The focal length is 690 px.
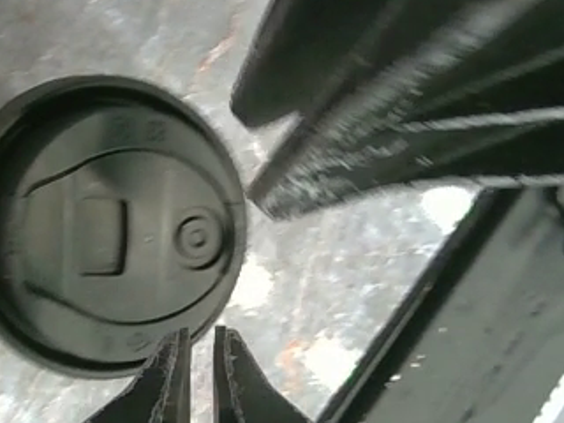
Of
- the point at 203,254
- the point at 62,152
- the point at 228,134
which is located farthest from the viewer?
the point at 228,134

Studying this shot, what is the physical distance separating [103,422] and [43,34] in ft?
0.715

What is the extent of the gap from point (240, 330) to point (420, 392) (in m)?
0.124

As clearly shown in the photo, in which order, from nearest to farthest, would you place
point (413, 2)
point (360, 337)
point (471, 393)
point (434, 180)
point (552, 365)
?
point (413, 2)
point (434, 180)
point (360, 337)
point (471, 393)
point (552, 365)

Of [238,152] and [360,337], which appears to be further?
[360,337]

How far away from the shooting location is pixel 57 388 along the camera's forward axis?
11.17 inches

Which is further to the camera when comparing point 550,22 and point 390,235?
point 390,235

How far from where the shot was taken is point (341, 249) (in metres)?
0.357

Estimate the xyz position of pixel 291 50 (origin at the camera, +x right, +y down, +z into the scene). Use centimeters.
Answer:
(0.2, -3.2, 14.3)

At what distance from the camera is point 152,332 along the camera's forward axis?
7.63 inches

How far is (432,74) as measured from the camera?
10.9 centimetres

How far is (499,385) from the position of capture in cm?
42.4

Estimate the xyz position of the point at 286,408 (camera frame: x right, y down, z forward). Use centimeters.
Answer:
(0.1, 2.8, 9.8)

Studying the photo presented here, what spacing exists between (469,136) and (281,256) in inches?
8.37

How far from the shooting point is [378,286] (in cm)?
37.2

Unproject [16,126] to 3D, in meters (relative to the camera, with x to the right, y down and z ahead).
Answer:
(-0.068, -0.022, 0.172)

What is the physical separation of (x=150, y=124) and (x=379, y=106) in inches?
3.47

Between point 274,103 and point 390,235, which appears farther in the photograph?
point 390,235

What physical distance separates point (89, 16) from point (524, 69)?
0.208m

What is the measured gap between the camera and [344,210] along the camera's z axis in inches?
14.04

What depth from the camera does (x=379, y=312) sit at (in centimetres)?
37.5

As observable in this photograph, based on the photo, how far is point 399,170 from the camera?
137 millimetres

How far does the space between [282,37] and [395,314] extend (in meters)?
0.269
